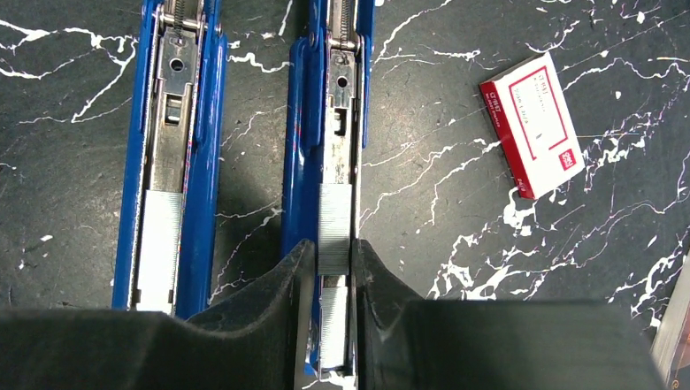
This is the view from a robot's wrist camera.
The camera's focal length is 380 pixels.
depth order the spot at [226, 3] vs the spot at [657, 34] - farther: The spot at [657, 34]
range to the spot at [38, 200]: 15 cm
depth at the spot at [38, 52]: 14 cm
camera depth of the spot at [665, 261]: 26 cm
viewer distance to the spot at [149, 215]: 13 cm
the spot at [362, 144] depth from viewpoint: 16 cm
